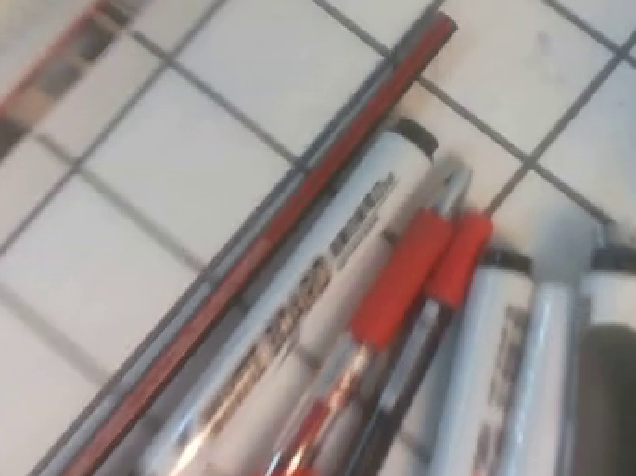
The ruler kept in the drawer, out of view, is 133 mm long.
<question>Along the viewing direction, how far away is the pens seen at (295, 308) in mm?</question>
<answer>287</answer>
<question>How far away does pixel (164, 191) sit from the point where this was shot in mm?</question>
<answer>309</answer>
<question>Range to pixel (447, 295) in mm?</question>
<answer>288</answer>
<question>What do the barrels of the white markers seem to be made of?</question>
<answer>Plastic</answer>
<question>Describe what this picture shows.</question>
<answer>A slightly blurry close-up shows pens, white markers and a long dark red stick like a pencil lying side by side on a white surface with a grid of dark lines.</answer>
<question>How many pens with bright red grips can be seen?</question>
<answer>There are two pens with bright red grips.</answer>
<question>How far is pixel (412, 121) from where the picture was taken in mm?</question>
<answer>293</answer>
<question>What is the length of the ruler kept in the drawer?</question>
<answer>133 mm</answer>
